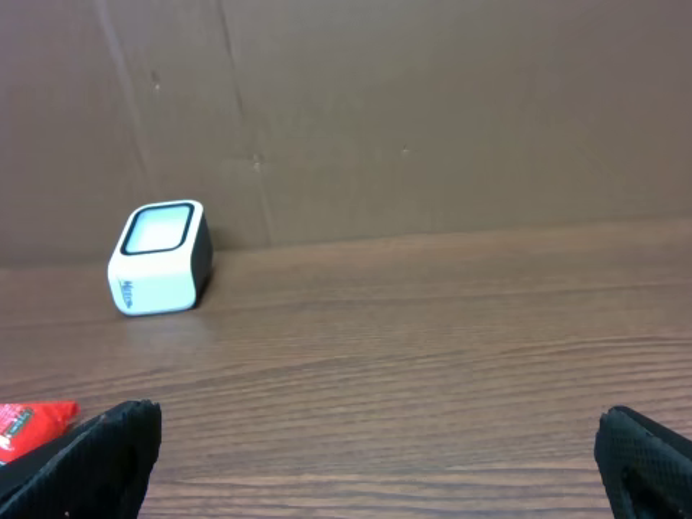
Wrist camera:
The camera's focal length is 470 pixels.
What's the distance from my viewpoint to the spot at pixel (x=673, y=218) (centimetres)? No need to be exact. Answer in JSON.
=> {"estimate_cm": 58}
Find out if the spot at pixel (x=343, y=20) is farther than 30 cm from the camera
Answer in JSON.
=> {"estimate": true}
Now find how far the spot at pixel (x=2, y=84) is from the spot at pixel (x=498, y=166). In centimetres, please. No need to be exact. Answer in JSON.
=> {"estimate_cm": 62}
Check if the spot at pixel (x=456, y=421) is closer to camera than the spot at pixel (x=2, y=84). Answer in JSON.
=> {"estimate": true}
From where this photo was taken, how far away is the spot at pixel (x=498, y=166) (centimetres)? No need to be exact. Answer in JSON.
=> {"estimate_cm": 59}
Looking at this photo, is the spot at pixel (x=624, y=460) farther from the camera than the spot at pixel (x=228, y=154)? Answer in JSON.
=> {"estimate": false}
